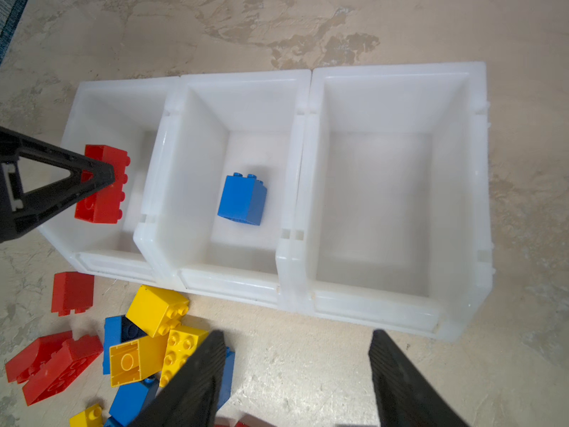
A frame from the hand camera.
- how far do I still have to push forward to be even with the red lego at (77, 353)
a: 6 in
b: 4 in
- b
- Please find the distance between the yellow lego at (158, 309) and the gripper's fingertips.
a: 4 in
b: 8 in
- b
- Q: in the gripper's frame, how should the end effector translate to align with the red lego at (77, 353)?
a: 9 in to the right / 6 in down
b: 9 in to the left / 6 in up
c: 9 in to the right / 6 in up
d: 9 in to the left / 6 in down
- d
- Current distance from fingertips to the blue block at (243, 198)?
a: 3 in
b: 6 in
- b
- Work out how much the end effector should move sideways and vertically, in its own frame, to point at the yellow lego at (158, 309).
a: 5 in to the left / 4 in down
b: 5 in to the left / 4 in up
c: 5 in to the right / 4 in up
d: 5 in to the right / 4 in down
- a
